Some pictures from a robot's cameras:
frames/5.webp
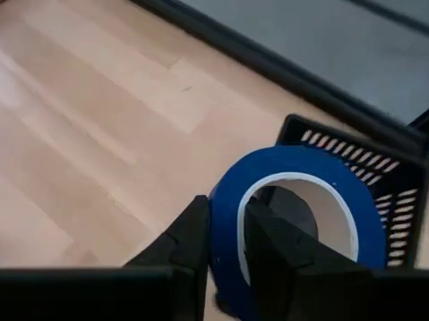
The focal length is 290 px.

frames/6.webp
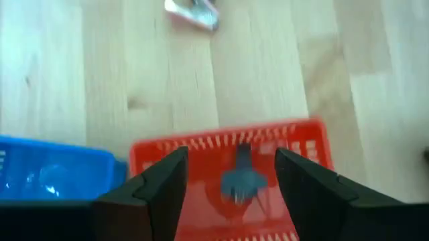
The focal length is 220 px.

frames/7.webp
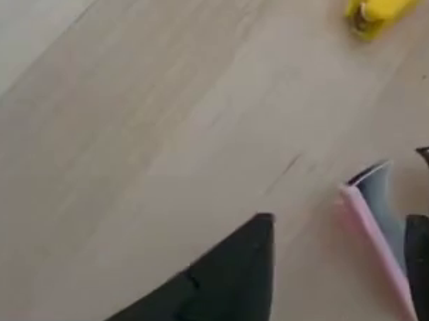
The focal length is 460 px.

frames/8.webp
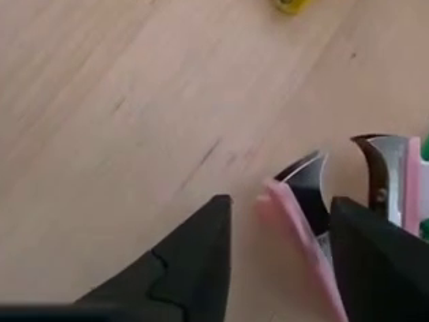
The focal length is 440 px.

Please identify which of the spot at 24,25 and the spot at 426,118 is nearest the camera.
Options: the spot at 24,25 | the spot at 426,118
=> the spot at 24,25
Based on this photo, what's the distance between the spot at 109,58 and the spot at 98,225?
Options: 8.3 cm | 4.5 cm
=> 4.5 cm
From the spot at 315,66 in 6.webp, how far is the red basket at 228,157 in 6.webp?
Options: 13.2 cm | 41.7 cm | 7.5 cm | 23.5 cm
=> 13.2 cm
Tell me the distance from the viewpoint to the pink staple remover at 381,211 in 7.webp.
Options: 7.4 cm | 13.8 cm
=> 13.8 cm
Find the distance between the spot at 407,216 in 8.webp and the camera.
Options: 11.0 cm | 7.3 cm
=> 11.0 cm
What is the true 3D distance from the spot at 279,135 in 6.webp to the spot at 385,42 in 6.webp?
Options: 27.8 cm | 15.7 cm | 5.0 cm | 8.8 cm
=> 15.7 cm
